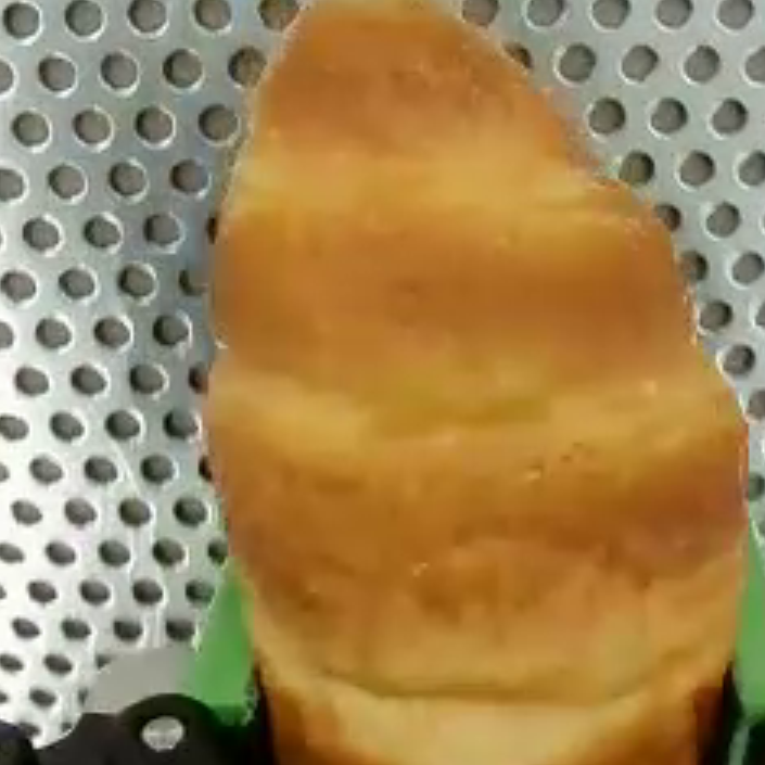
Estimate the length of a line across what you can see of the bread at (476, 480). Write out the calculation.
True size ~ 4.9 cm
Endpoints: (227, 536), (739, 422)
Size in the image = sqrt((739 - 227)**2 + (536 - 422)**2) = 525 px
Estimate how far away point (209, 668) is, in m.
0.111
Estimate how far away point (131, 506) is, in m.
0.160
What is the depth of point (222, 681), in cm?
10.9
